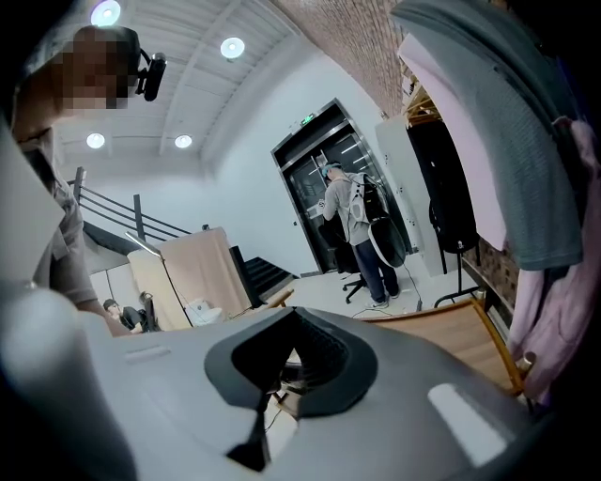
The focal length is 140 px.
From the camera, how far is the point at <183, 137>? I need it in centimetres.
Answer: It's about 293.8 centimetres away.
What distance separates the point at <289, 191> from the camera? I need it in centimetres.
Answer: Somewhere near 302.1 centimetres.
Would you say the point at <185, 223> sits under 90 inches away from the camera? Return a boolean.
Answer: False
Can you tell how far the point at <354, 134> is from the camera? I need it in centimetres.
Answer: Around 219.7 centimetres.
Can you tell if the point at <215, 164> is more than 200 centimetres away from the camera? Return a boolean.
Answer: True
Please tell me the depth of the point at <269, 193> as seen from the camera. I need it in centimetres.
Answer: Looks like 326.7 centimetres.
